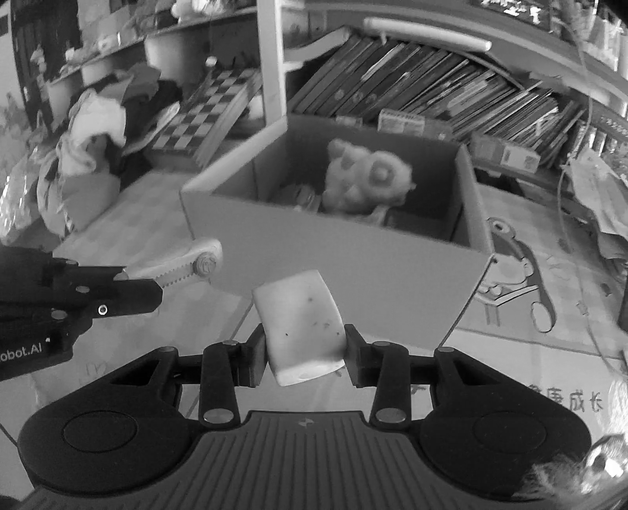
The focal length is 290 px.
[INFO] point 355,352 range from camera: 107 mm
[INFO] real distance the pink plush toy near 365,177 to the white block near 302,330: 219 mm
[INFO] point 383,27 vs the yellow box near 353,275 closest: The yellow box near 353,275
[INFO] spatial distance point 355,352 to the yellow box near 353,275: 108 mm
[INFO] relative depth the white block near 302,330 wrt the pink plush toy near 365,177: -170 mm
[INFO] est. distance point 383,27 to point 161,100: 509 mm
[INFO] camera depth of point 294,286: 145 mm
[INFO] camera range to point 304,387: 223 mm
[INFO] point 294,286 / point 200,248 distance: 64 mm
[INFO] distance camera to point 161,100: 555 mm
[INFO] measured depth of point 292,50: 468 mm
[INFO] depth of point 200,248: 168 mm
